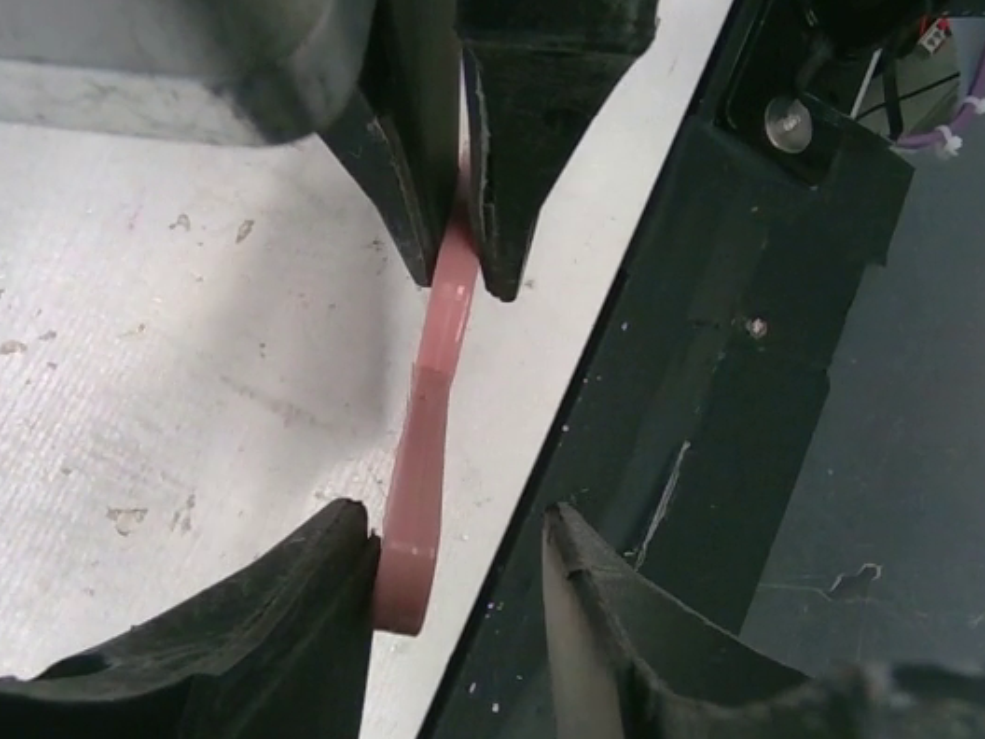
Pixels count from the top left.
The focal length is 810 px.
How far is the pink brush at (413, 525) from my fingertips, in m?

Something like 0.019m.

